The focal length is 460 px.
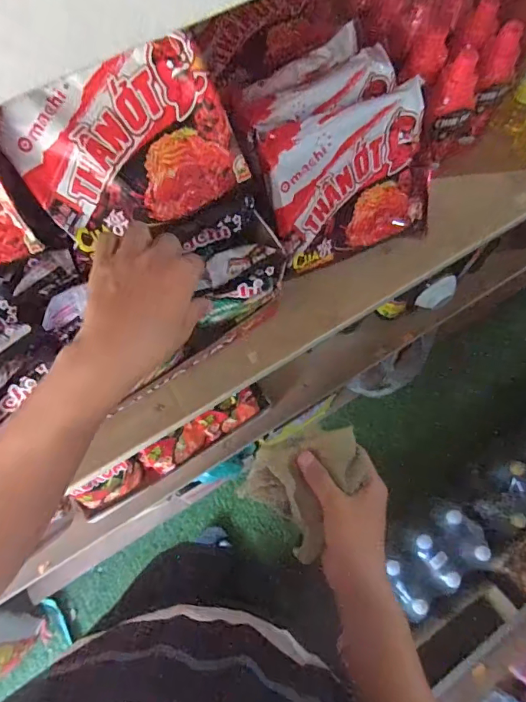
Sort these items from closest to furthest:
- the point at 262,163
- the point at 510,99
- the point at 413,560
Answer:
the point at 262,163
the point at 510,99
the point at 413,560

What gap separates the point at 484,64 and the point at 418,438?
984 millimetres

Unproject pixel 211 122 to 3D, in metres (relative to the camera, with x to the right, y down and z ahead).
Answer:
(-0.044, -0.197, 0.398)

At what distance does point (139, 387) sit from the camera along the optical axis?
44.3 cm

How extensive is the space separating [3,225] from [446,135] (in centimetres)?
47.0

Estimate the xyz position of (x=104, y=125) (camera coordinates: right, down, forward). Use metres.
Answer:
(-0.132, -0.187, 0.385)

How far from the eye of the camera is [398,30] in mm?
504

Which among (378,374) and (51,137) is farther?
(378,374)

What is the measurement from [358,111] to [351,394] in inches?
38.42

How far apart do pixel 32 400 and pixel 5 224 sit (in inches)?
6.63

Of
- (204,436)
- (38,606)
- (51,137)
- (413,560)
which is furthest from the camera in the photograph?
(38,606)

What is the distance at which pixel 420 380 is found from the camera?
4.260 ft

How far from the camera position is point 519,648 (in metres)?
0.757

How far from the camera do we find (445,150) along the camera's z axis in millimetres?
561

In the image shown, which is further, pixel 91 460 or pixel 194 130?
pixel 91 460

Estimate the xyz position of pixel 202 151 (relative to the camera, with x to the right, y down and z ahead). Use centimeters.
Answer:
(-5.3, -17.5, 40.6)

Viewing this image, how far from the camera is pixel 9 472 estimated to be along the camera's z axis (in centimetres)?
30.1

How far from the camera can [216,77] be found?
1.682ft

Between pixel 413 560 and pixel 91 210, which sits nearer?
pixel 91 210

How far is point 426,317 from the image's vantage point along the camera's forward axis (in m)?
0.948

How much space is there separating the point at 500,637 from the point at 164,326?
84.7 cm

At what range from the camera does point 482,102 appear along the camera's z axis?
1.775 feet

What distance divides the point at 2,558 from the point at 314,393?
74.3 centimetres
